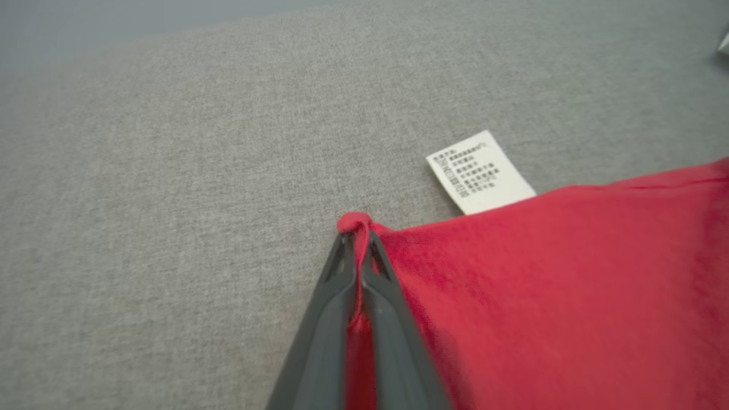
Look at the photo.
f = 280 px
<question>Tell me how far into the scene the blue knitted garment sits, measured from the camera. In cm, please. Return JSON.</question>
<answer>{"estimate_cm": null}</answer>
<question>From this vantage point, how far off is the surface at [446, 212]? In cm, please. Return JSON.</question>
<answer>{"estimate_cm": 10.3}</answer>
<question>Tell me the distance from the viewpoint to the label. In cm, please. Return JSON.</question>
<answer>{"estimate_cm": 10.6}</answer>
